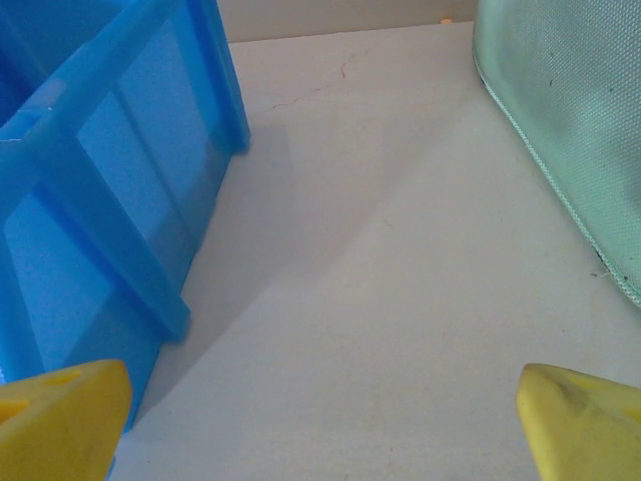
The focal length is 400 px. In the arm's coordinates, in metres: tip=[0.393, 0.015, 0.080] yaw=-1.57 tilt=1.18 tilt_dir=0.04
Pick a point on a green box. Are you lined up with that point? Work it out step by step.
Green box: pixel (571, 120)
Going straight down, the gripper lands at: (340, 448)
Gap right in the picture ≈ 0.115 m
Gap up in the picture ≈ 0.129 m
Picture right, in the arm's axes = (cos(yaw), sin(yaw)) = (cos(-1.57), sin(-1.57)) = (0.001, -1.000)
Picture up, in the arm's axes = (-sin(yaw), cos(yaw)) = (1.000, 0.001)
Move = gap right × picture right + gap up × picture up = 0.115 × (0.001, -1.000) + 0.129 × (1.000, 0.001) = (0.129, -0.115) m
Goal = tip + move = (0.393, 0.015) + (0.129, -0.115) = (0.522, -0.100) m
Length of the move = √(0.129² + (-0.115)²) = 0.173 m
Lined up (within 0.02 m)? 0.173 ≥ 0.02, so no
